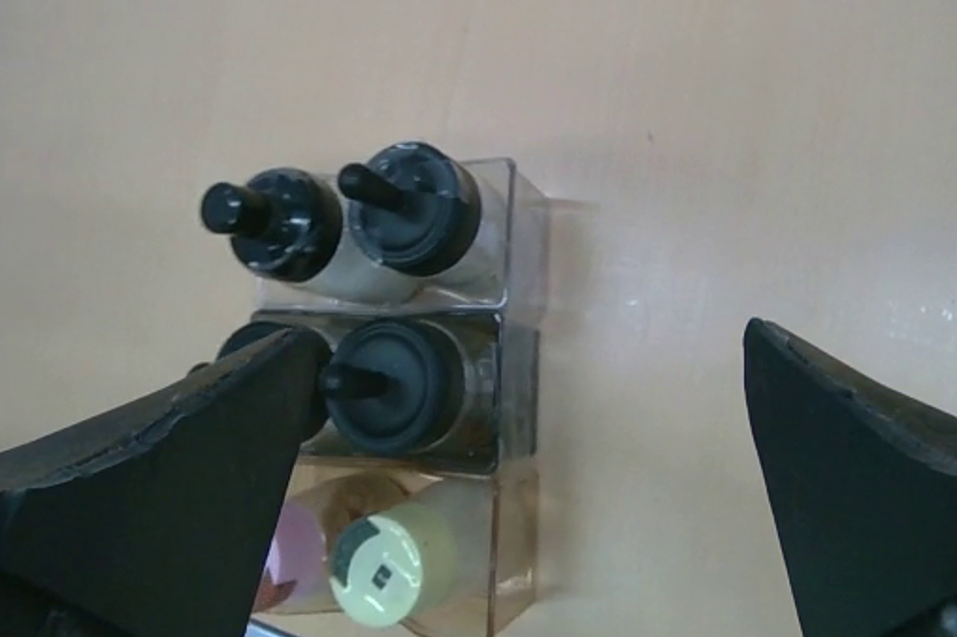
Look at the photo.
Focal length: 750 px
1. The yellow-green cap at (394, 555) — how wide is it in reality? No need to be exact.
2 in
